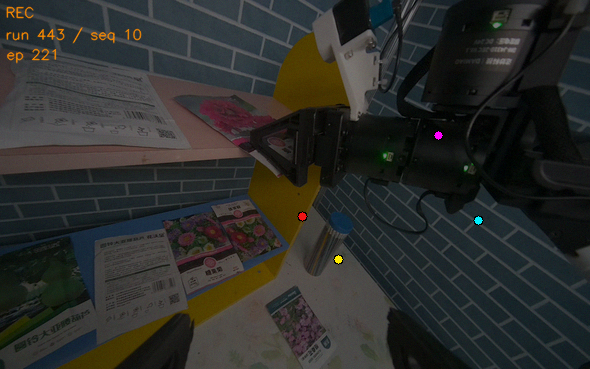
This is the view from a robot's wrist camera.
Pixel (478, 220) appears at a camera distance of 534 millimeters.
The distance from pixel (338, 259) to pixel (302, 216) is 358 millimeters.
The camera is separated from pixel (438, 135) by 151 millimeters.
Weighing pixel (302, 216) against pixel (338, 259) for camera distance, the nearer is pixel (302, 216).
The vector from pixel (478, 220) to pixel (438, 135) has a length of 550 millimeters.
